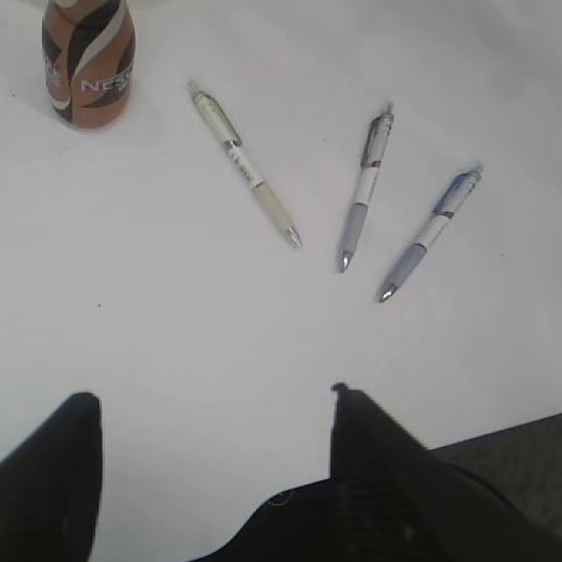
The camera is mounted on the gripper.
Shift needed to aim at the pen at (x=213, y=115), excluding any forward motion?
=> Left by 0.0 cm; up by 2.0 cm.
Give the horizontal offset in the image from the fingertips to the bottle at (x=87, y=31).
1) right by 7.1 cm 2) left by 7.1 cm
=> 2)
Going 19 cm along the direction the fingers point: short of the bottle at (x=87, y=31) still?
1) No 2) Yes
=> 2)
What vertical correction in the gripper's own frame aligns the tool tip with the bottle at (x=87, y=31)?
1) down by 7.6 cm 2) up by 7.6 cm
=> 2)
